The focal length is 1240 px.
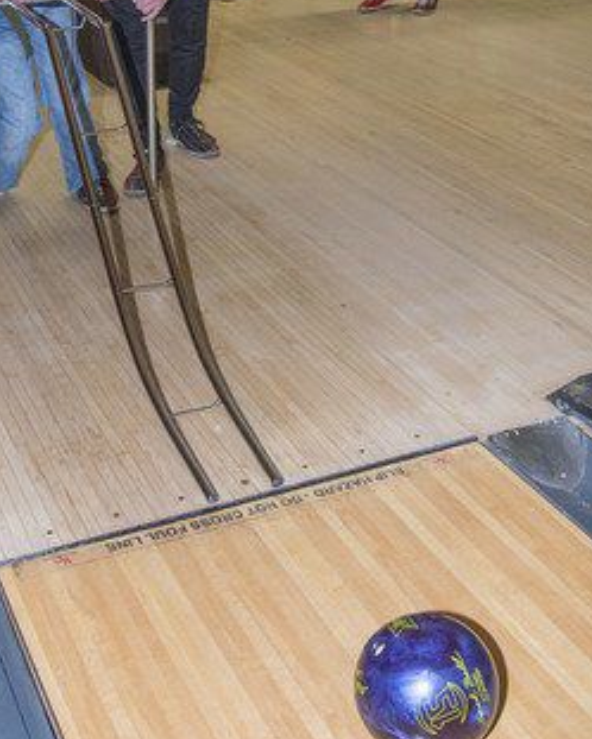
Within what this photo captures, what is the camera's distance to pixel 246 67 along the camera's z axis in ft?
15.8

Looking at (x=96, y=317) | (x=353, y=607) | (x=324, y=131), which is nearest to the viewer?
(x=353, y=607)

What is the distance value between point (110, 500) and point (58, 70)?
0.82 meters

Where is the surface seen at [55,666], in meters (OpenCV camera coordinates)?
(-0.35, 0.43, 1.83)

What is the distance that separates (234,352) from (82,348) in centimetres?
34

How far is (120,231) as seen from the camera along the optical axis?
10.9 feet

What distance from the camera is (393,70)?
15.5ft

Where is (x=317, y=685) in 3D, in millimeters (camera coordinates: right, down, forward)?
(29, 442, 1795)

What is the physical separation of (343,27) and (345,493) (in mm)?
3585

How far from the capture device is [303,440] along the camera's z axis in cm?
239

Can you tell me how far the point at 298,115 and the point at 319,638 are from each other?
2.70 metres

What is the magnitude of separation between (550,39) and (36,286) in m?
2.95

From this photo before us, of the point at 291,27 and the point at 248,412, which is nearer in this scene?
the point at 248,412

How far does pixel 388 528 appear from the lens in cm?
211

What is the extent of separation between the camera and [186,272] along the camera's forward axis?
310 centimetres

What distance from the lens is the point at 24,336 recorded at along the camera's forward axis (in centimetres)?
279

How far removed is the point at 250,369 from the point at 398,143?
1558 mm

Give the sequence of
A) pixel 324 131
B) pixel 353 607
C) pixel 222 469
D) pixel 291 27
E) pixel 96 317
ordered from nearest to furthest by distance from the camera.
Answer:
1. pixel 353 607
2. pixel 222 469
3. pixel 96 317
4. pixel 324 131
5. pixel 291 27

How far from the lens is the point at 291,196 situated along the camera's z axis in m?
3.56

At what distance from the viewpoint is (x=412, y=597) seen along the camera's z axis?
77.1 inches

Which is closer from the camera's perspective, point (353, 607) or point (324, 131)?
point (353, 607)

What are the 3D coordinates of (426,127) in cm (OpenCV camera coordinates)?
(44, -81, 411)

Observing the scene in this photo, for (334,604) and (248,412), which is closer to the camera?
(334,604)
